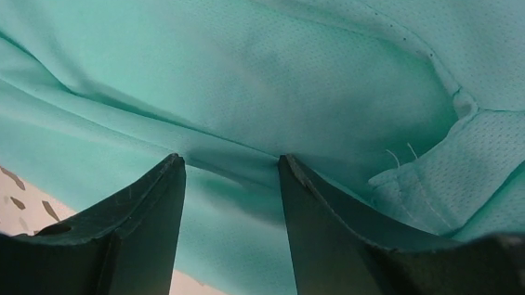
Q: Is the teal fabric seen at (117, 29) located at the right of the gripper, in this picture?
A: No.
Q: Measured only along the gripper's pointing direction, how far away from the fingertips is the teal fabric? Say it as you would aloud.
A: Five centimetres.
